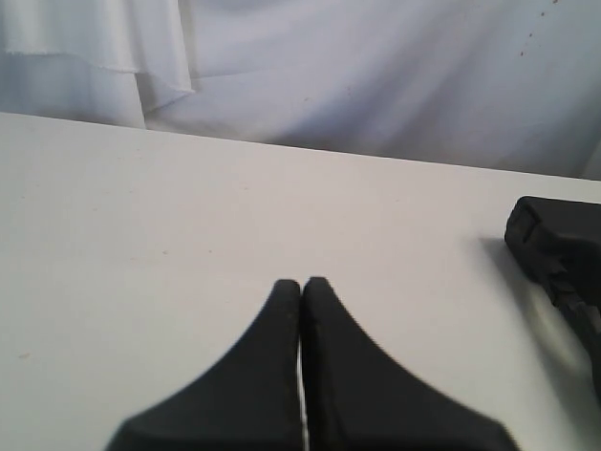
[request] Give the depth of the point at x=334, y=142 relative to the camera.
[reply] Approximately 872mm.
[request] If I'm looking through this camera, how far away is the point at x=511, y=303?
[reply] Approximately 437mm.
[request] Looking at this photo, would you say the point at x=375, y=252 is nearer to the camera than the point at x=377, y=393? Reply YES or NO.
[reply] NO.
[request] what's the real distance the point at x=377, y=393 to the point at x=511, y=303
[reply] Approximately 414mm.
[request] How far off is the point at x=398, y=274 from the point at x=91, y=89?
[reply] Approximately 625mm.
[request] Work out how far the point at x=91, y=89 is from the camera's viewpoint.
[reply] Approximately 793mm.
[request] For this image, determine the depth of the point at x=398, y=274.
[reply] Approximately 460mm.
